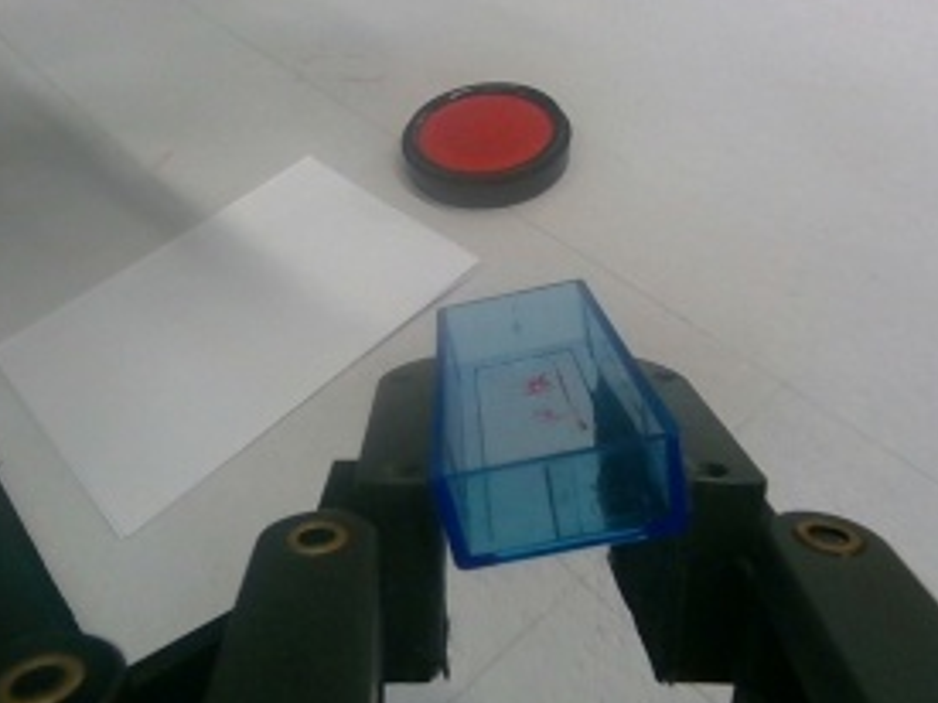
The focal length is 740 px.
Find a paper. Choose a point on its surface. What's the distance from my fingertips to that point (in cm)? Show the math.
Where the fingertips would meet: pixel (517, 421), depth ≈ 11.2 cm
Paper: pixel (175, 360), depth ≈ 25.8 cm
Ahead = object depth − fingertip depth = 25.8 − 11.2 = 14.6 cm
Right of the fingertips ≈ -10.8 cm
Down from the fingertips ≈ -1.3 cm
Distance = √(ahead² + right² + down²) = √(14.6² + (-10.8)² + (-1.3)²) = 18.2 cm
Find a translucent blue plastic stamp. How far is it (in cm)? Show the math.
Location: (554, 445)
Opposite edges: (435, 438), (660, 402)
Apparent size = √((660 − 435)² + (438 − 402)²) = 228 px
Physical size ≈ 2.4 cm
Distance = focal length × physical size / apparent size = 740 × 2.4 / 228 = 7.8 cm
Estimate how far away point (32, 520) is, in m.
0.224
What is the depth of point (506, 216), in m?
0.288
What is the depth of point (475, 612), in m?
0.195
